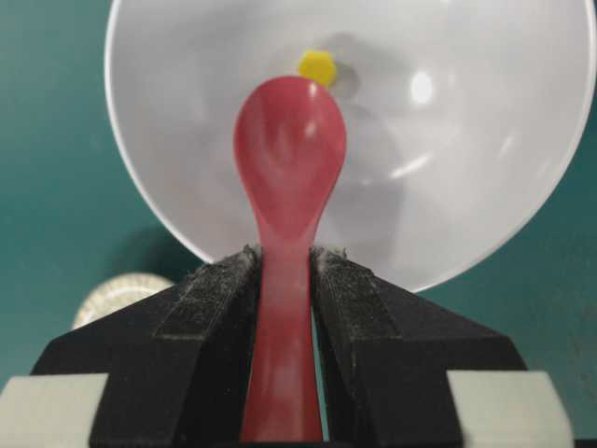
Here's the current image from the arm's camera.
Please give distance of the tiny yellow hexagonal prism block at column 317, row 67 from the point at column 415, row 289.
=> 8.9 centimeters.
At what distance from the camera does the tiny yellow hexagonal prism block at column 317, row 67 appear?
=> 21.5 centimeters.
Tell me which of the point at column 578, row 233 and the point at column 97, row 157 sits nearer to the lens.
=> The point at column 578, row 233.
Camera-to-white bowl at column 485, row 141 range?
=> 20.6 centimeters.
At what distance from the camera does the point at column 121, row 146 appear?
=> 18.8 centimeters.
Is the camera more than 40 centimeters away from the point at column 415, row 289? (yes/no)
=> No.
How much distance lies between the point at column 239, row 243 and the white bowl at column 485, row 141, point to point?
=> 9.0 centimeters.
